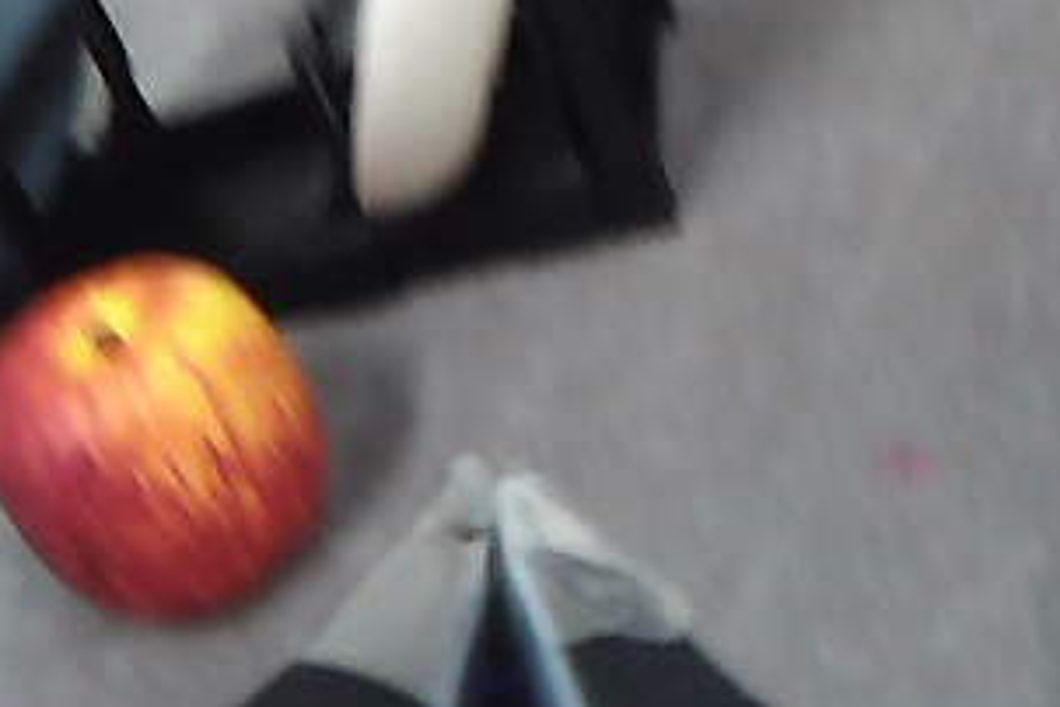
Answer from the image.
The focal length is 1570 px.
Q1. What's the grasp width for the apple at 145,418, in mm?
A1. 68 millimetres

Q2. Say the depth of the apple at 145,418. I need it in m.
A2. 0.325 metres

